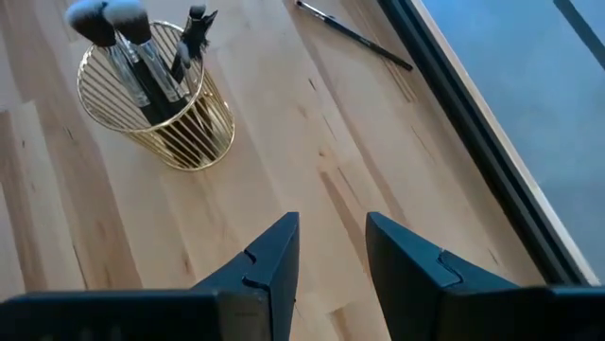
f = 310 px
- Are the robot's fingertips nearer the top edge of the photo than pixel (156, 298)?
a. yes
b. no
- a. yes
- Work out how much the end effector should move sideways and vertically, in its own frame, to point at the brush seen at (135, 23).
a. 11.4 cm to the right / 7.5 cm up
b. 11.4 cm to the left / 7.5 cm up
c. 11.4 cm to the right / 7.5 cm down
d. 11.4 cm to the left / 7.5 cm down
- b. 11.4 cm to the left / 7.5 cm up
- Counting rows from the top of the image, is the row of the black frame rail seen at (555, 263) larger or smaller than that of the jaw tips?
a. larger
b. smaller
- a. larger
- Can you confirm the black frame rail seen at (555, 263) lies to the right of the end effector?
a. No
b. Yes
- b. Yes
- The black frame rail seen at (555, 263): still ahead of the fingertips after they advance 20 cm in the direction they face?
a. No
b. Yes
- a. No
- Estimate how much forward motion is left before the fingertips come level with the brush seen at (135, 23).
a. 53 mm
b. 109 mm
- b. 109 mm
